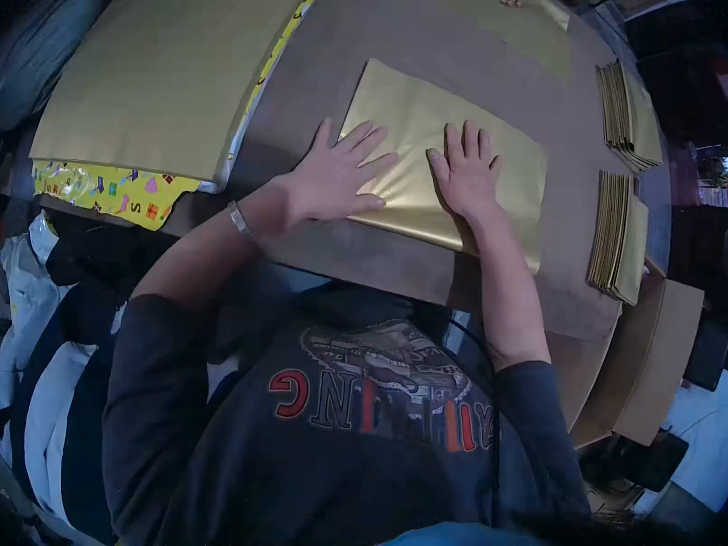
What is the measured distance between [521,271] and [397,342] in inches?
7.04

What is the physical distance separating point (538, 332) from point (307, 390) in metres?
0.28

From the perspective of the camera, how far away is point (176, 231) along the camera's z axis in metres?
0.32

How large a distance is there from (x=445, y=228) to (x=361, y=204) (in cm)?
12.0

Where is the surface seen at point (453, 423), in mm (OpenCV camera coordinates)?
(69, 115, 184)

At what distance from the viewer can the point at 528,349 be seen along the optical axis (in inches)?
11.07

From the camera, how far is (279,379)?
17.9cm

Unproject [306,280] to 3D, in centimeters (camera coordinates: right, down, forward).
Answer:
(-8.9, 1.2, 43.3)

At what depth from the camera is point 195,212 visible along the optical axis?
1.050 ft

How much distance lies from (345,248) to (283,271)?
0.12 meters

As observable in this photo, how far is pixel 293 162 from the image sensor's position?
12.92 inches

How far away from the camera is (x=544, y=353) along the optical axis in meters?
0.28

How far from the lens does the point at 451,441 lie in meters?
0.17

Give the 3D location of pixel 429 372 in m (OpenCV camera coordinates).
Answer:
(0.057, 0.086, 0.226)

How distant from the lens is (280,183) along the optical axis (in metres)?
0.28

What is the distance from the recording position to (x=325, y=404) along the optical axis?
17.5 centimetres
